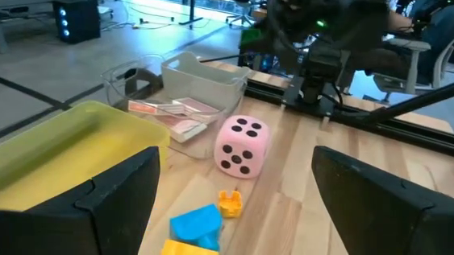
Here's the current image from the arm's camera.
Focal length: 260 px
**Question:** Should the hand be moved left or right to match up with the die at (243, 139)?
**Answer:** right

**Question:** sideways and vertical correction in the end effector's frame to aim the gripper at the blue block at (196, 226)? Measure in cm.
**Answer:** 3.6 to the left; 18.7 down

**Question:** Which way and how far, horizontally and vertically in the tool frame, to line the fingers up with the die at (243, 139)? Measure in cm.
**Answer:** 2.9 to the right; 12.2 down

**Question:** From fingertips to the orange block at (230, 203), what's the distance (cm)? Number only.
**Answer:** 29.2

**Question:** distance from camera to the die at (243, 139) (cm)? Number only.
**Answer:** 40.6

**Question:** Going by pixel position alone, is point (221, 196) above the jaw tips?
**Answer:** no

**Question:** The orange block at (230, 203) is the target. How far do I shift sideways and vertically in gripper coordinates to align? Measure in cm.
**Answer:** 0.8 to the right; 19.9 down

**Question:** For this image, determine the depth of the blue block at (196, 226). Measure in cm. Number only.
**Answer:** 32.2

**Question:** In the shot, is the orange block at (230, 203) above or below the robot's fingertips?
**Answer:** below

